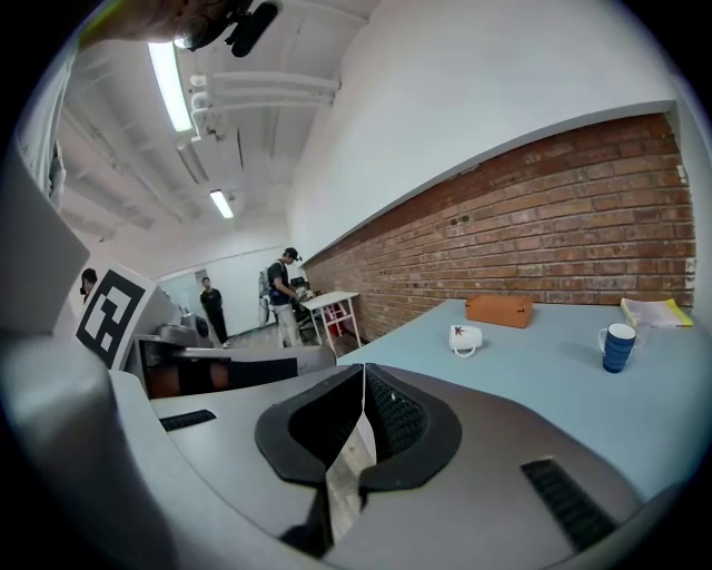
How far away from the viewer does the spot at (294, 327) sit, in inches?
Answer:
About 90.8 inches.
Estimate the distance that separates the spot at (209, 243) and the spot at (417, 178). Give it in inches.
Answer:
About 203.7 inches.
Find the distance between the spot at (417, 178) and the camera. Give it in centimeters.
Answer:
About 77.5 centimeters.
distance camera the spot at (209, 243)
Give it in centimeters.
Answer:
About 351.7 centimeters.
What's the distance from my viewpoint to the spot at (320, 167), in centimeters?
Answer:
About 174.5 centimeters.
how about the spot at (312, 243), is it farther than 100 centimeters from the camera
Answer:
Yes.
